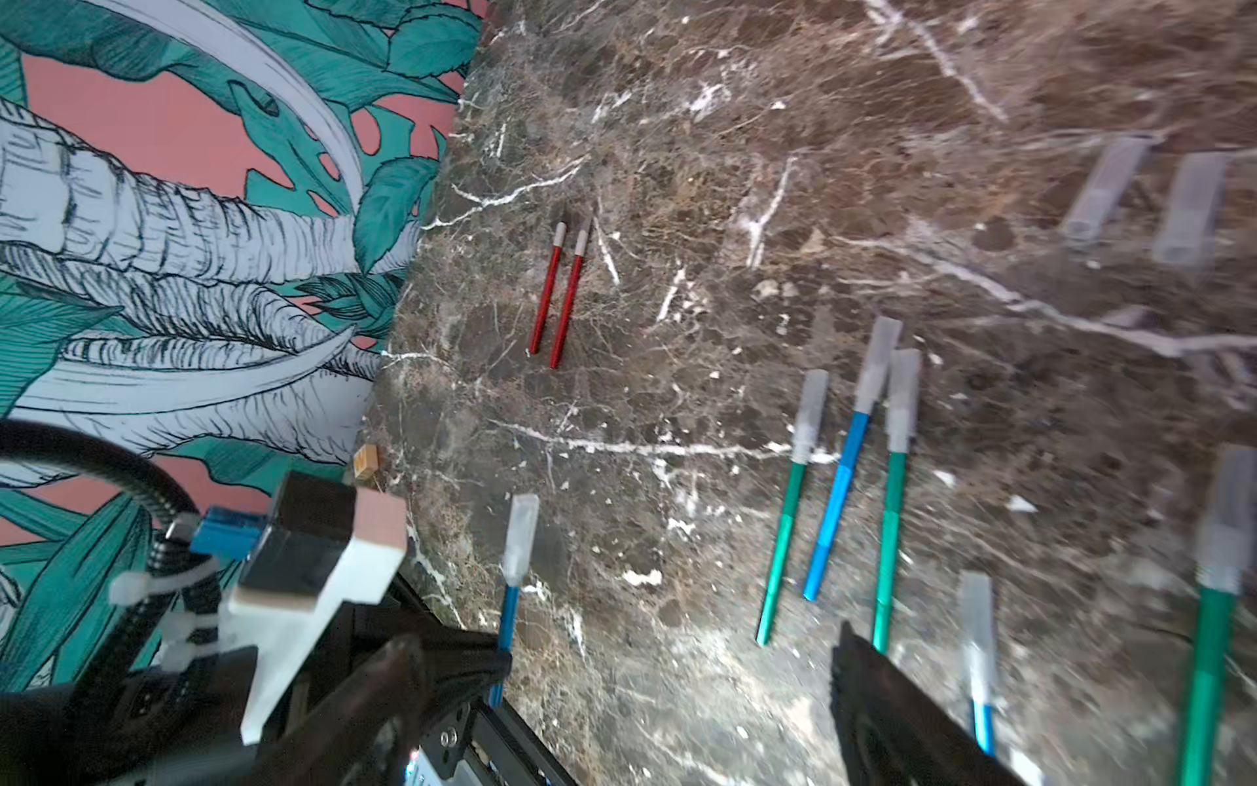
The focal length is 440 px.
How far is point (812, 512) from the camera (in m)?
0.242
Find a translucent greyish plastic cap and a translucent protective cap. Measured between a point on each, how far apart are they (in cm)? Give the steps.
Translucent greyish plastic cap: at (818, 378), depth ≈ 24.5 cm
Translucent protective cap: at (884, 339), depth ≈ 22.8 cm
Gap in the image plane ≈ 3.2 cm
Depth gap = 24.5 - 22.8 = 1.7 cm
Total distance = √(gap in the image plane² + depth gap²) = √(3.2² + 1.7²) = 3.6 cm
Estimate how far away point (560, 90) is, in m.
0.452
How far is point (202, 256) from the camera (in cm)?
47.2
